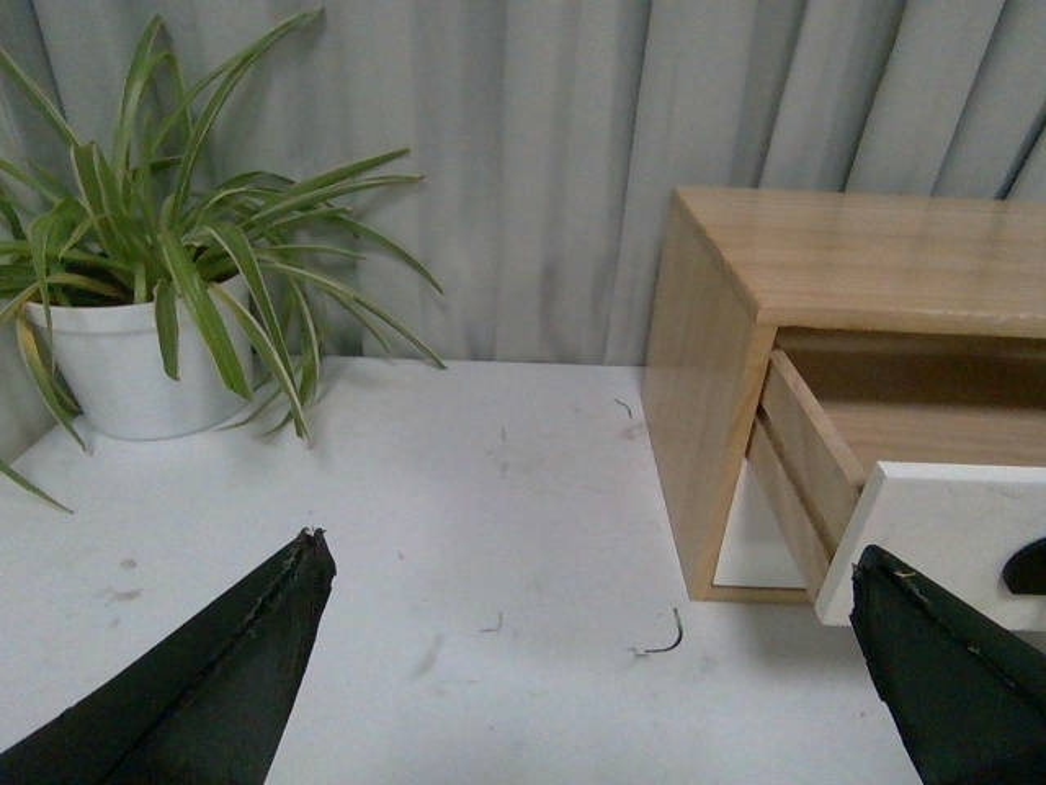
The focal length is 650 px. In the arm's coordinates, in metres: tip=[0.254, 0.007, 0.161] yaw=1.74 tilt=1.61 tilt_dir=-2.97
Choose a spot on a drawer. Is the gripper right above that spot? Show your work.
Drawer: pixel (947, 524)
Spot straight below the gripper: below the picture
Error right in the picture ≈ 0.147 m
Error up in the picture ≈ 0.105 m
Picture right, in the arm's axes = (cos(yaw), sin(yaw)) = (cos(1.74), sin(1.74)) = (-0.168, 0.986)
Picture up, in the arm's axes = (-sin(yaw), cos(yaw)) = (-0.986, -0.168)
Move = error right × picture right + error up × picture up = 0.147 × (-0.168, 0.986) + 0.105 × (-0.986, -0.168) = (-0.128, 0.127) m
Target = tip + move = (0.254, 0.007) + (-0.128, 0.127) = (0.126, 0.134) m
Length of the move = √((-0.128)² + 0.127²) = 0.180 m
Lined up (within 0.02 m)? 0.180 ≥ 0.02, so no
